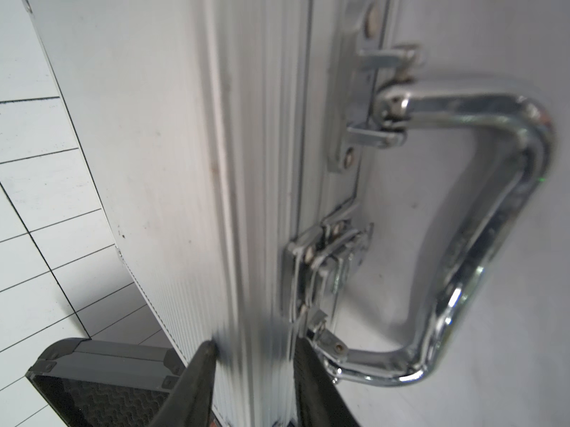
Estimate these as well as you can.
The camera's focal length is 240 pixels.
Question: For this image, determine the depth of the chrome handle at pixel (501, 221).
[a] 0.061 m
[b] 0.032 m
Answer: a

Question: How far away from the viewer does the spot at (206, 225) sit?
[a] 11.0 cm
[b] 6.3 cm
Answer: b

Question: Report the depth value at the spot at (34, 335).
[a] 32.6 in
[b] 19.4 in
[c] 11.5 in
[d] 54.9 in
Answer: c

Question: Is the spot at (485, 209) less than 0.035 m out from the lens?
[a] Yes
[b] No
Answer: b

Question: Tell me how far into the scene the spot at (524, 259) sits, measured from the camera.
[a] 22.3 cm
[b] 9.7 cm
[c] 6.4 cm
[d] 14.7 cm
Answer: c

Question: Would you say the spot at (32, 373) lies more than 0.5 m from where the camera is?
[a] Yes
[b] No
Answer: b

